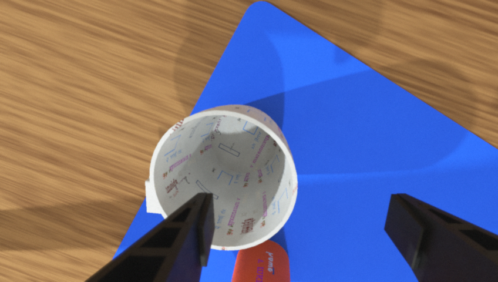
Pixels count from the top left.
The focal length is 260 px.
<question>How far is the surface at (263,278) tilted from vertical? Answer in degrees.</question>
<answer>Approx. 0 deg</answer>
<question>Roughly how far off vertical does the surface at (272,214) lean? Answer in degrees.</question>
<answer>Approx. 2 deg</answer>
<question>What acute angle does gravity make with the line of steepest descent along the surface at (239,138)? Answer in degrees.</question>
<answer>Approx. 90 deg</answer>
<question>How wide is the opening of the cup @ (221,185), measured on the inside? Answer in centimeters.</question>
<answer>Approx. 8 cm</answer>
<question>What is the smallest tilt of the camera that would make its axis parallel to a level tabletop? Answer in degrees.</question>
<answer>Approx. 74 deg</answer>
